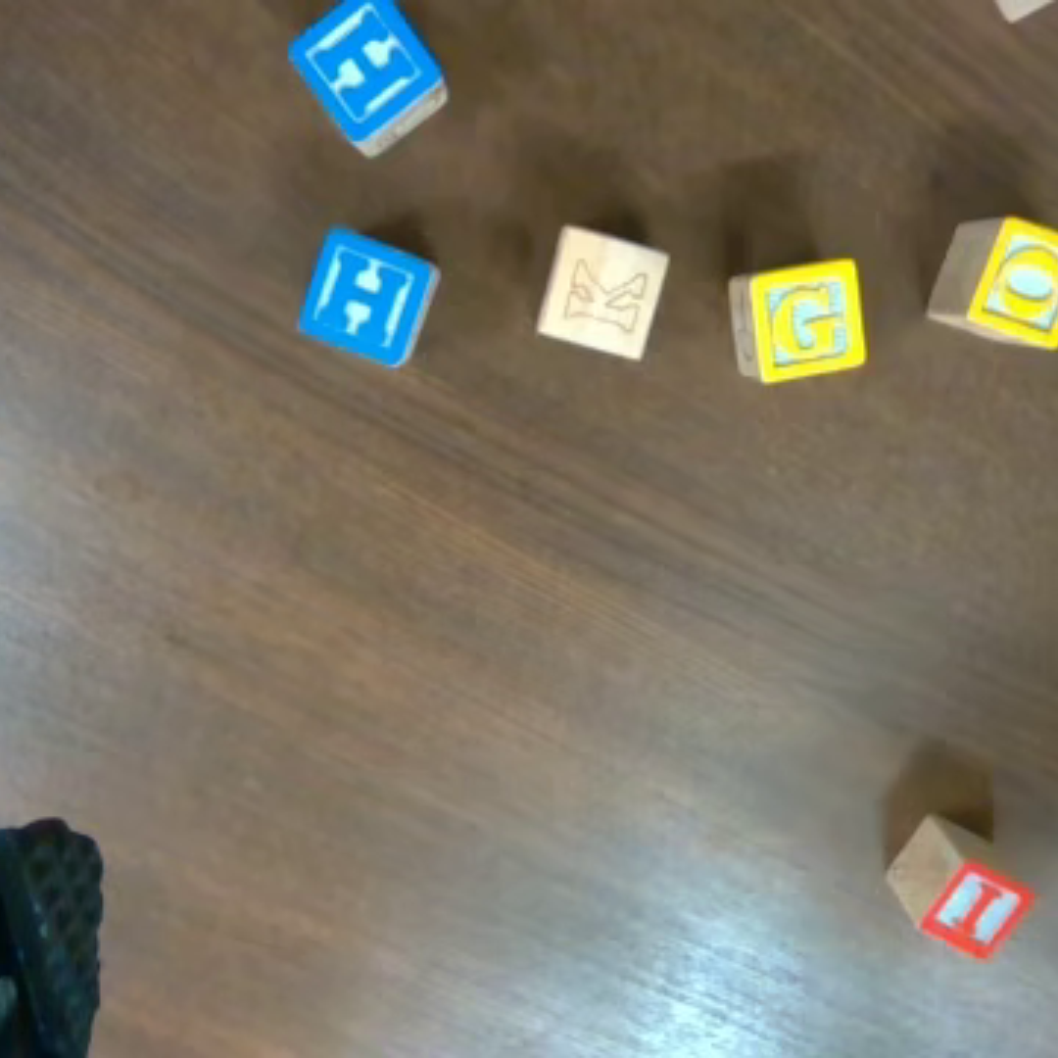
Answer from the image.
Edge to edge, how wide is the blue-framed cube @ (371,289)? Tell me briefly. Approximately 3.1 cm.
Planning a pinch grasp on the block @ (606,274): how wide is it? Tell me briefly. Somewhere near 3.0 cm.
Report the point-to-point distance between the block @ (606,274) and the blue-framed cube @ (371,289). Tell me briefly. approx 6.5 cm
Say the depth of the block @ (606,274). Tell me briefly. 26.4 cm, roughly.
